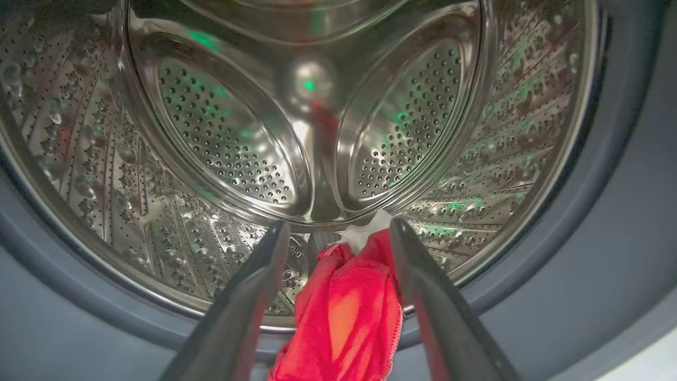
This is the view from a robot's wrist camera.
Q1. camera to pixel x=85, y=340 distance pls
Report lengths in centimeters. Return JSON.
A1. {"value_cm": 13.9}

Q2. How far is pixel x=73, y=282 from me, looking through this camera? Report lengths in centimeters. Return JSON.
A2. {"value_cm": 15.0}

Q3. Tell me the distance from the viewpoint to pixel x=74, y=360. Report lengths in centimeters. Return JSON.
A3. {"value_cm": 12.8}

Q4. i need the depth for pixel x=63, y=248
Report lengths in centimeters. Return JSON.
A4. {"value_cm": 15.4}

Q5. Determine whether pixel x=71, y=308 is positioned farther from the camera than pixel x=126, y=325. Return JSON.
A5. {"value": false}

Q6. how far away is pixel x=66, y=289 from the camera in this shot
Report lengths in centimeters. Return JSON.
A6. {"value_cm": 14.5}

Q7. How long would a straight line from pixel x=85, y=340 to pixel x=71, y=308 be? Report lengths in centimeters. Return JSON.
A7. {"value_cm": 2.1}

